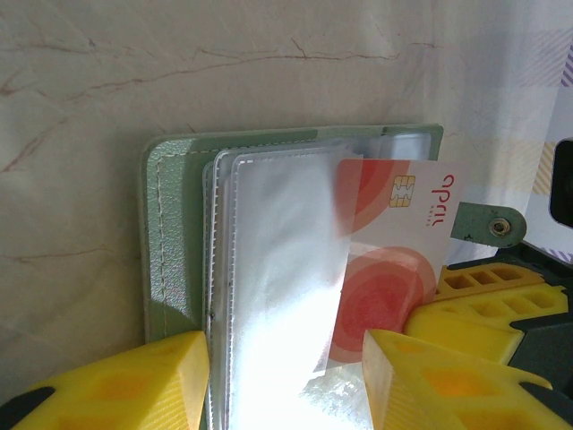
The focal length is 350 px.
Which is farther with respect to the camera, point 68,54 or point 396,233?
point 396,233

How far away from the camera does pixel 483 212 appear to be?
0.181m

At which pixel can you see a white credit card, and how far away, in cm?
(394,260), 13.2 cm

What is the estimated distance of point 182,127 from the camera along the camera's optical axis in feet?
0.266

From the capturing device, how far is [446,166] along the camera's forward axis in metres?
0.123

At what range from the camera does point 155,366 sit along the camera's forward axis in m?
0.070

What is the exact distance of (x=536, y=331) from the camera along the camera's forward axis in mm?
125

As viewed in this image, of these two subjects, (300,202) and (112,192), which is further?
(300,202)

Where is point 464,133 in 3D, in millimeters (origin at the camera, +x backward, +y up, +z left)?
(-234, 56, -122)

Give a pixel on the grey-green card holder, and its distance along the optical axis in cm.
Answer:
(175, 233), 8.0 cm

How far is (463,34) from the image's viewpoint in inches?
7.58

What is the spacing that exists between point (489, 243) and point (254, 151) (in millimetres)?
150

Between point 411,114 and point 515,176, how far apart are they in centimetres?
32.1

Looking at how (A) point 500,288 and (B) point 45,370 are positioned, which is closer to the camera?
(B) point 45,370

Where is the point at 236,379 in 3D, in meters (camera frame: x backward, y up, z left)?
(-0.100, -0.047, 0.013)

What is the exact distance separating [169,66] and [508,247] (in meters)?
0.196

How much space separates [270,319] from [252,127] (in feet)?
0.180

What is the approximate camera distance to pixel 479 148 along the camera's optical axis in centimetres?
26.8

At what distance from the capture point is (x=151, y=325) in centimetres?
8.3
